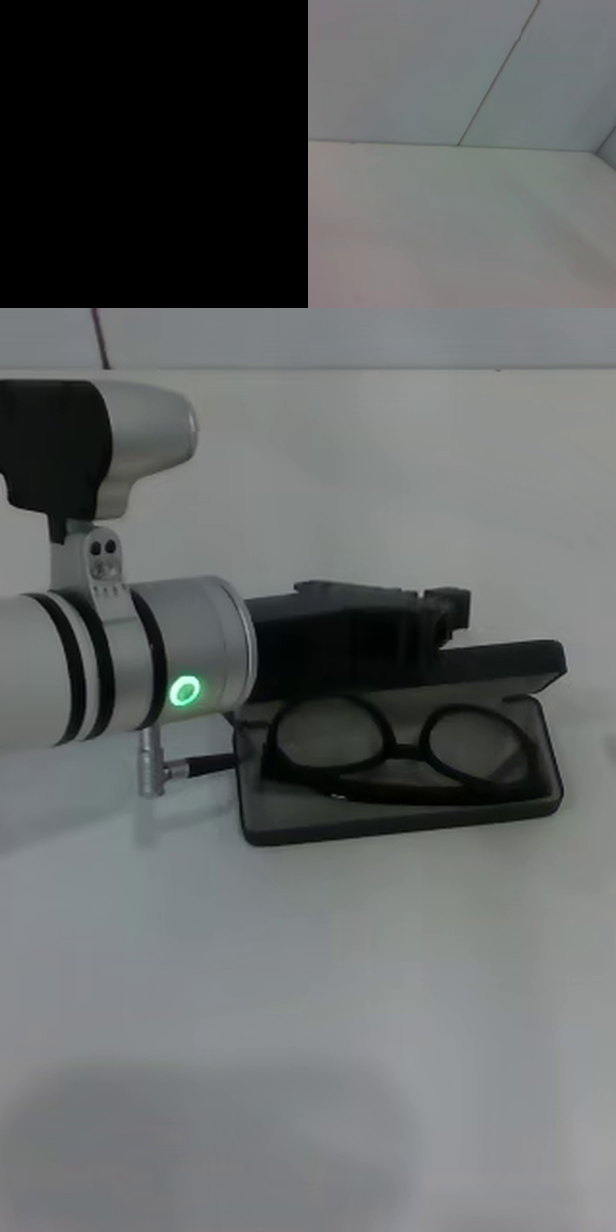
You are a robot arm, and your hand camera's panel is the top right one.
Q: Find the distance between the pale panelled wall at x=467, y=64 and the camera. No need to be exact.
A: 387 mm
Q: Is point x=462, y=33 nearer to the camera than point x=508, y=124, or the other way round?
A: point x=462, y=33
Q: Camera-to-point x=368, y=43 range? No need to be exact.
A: 308 mm
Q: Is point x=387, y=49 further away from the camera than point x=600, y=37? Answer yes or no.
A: no
